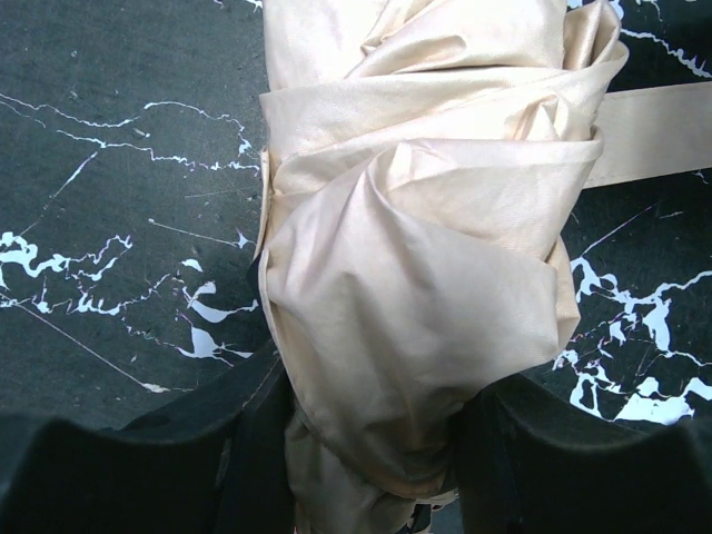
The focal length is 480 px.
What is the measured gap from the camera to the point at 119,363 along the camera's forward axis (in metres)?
0.15

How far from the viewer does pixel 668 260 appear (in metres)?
0.17

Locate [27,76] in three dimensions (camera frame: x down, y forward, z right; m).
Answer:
(-0.053, 0.138, -0.091)

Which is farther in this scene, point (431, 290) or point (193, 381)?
point (193, 381)

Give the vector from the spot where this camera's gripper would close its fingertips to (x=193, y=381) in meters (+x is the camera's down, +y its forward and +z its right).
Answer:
(0.016, 0.001, -0.057)

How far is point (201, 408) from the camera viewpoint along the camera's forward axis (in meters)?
0.08

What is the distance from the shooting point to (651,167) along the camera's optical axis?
160 millimetres

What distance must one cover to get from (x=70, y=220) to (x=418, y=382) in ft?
0.38

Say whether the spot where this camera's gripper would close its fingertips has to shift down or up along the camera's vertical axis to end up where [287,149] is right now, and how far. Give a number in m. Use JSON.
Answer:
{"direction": "up", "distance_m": 0.044}

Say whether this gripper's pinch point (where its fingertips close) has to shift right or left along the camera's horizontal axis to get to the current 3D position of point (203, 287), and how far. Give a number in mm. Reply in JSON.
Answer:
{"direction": "left", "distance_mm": 53}

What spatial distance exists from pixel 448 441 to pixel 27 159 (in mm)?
137

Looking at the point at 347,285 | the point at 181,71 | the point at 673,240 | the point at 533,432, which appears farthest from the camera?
the point at 673,240

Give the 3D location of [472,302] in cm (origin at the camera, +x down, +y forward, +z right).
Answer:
(0.6, 8.1, 2.0)

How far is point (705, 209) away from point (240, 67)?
166 millimetres

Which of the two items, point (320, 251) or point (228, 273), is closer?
point (320, 251)

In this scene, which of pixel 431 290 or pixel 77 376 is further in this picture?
pixel 77 376

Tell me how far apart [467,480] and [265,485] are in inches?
1.80

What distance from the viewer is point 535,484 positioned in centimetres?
5.9

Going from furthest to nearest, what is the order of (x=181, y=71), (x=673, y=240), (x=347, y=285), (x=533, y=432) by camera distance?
(x=673, y=240) → (x=181, y=71) → (x=347, y=285) → (x=533, y=432)

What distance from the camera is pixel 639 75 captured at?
0.16m

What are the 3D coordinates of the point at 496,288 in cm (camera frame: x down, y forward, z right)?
(0.4, 8.1, 2.4)

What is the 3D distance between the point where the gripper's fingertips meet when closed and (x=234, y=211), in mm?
56

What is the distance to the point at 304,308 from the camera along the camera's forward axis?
0.293ft

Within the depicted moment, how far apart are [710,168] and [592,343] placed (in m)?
0.08

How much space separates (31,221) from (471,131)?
12.6cm

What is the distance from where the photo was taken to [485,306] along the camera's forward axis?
8.1cm

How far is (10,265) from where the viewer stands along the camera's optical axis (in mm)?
142
